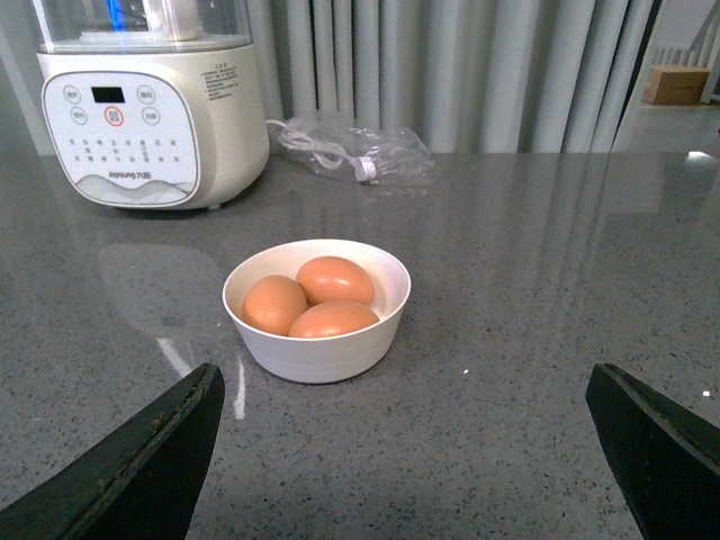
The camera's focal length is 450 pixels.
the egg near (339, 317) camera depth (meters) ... 0.255
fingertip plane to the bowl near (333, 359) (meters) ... 0.116
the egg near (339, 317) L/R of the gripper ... left
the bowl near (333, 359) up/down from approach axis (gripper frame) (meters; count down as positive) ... 0.095
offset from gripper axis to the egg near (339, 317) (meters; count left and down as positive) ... [0.021, 0.079]
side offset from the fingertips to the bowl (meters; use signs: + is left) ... 0.024
